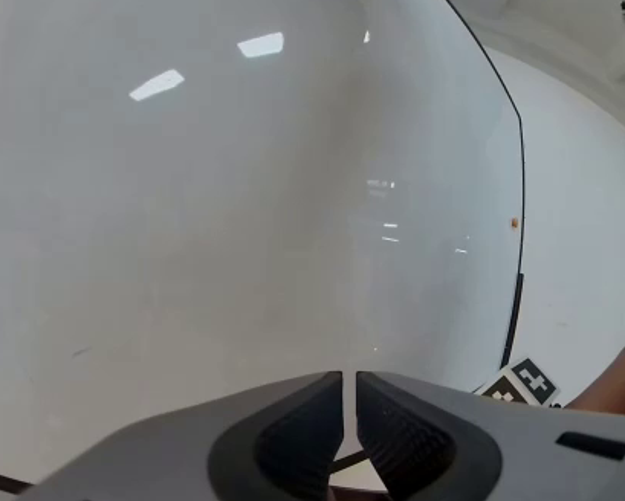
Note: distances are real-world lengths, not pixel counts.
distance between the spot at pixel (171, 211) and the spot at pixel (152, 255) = 3.1 centimetres
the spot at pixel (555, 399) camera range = 13.2 centimetres
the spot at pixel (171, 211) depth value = 14.3 centimetres
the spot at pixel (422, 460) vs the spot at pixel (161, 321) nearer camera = the spot at pixel (422, 460)
